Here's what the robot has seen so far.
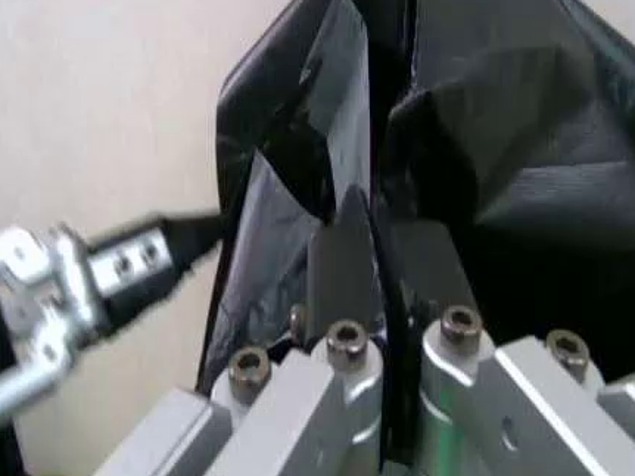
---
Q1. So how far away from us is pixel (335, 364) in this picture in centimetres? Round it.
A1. Roughly 9cm.

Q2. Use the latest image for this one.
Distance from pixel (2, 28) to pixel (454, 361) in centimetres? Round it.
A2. Roughly 58cm.

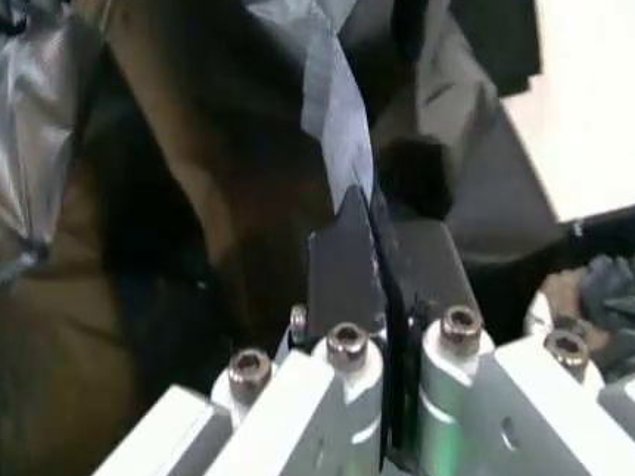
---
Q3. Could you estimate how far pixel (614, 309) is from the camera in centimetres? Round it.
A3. Roughly 48cm.

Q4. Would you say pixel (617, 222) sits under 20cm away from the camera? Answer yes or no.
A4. No.

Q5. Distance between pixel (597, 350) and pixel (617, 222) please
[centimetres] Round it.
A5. Roughly 10cm.

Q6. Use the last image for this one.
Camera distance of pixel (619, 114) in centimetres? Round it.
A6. Roughly 42cm.

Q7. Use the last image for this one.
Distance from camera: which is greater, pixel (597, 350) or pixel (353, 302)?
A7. Pixel (597, 350).

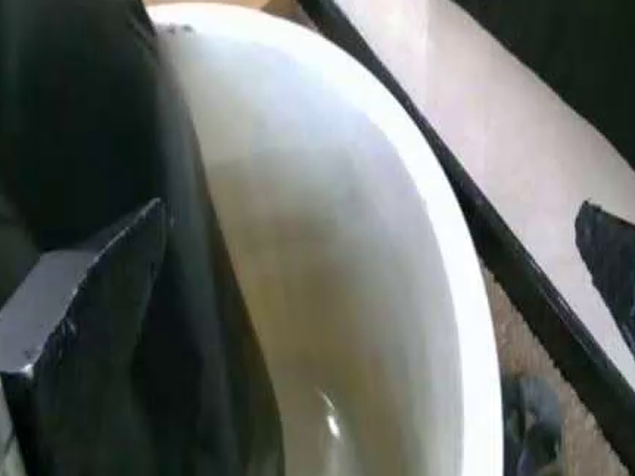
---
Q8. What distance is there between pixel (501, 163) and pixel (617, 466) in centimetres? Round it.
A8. Roughly 19cm.

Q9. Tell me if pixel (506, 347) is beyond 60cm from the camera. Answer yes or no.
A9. No.

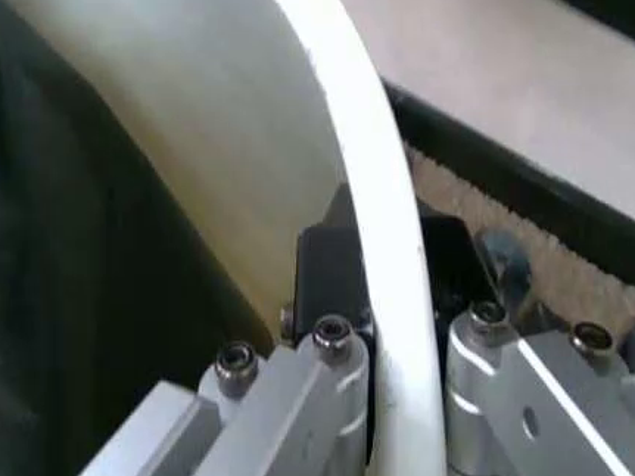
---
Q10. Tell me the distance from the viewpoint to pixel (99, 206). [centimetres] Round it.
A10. Roughly 17cm.

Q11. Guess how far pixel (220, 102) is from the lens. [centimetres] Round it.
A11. Roughly 19cm.

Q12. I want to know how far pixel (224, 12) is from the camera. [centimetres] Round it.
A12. Roughly 15cm.

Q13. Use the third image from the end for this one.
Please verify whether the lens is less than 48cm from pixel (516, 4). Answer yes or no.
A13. Yes.

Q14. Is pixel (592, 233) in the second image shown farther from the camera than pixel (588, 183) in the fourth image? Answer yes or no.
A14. Yes.

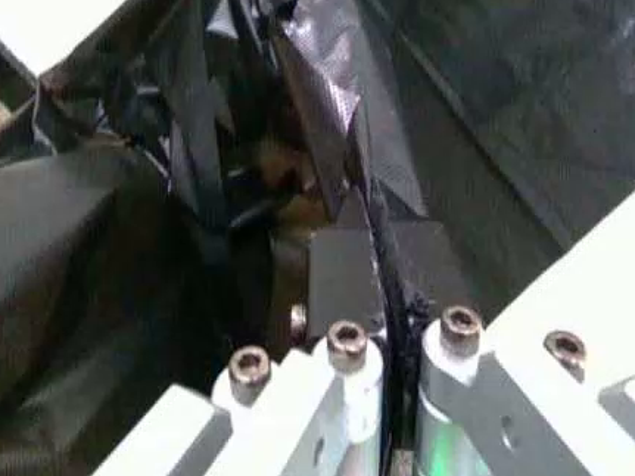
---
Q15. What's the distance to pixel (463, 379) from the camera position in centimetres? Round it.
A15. Roughly 7cm.

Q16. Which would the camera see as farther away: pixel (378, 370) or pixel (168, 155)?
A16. Pixel (168, 155).

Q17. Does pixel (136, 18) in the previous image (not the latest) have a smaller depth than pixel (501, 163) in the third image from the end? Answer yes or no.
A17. Yes.

